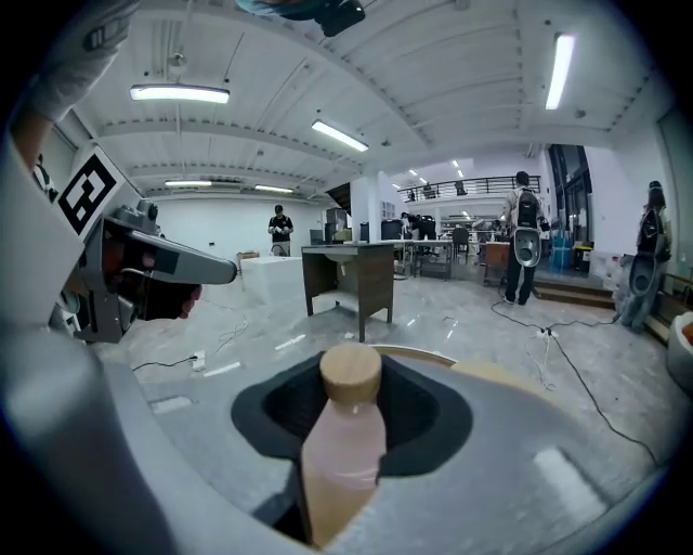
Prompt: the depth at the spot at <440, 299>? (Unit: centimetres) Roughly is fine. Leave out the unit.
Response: 202

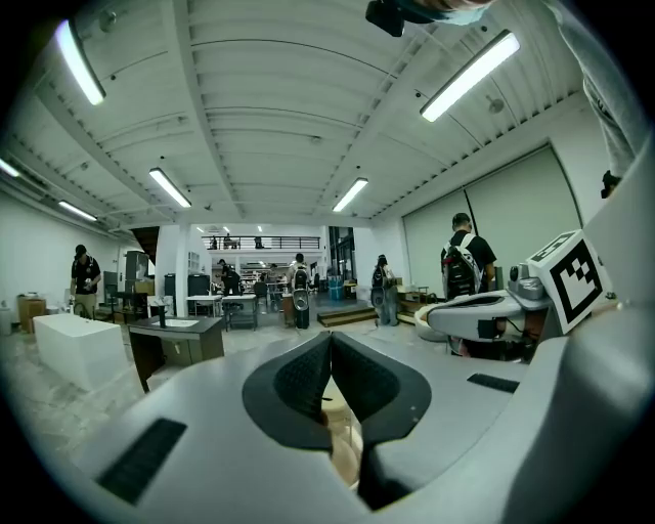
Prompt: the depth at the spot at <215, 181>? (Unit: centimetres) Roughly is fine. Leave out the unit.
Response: 225

